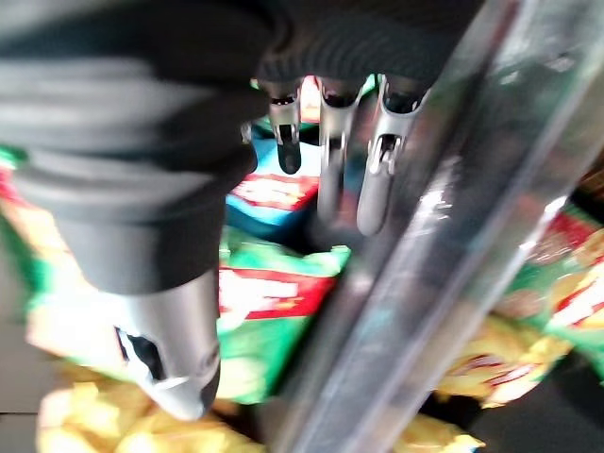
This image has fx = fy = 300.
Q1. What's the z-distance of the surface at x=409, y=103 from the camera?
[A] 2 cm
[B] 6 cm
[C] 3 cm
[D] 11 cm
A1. [D] 11 cm

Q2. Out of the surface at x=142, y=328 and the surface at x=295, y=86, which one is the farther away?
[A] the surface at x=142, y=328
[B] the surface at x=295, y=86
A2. [B] the surface at x=295, y=86

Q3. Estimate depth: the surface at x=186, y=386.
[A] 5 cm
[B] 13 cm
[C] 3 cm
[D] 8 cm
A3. [D] 8 cm

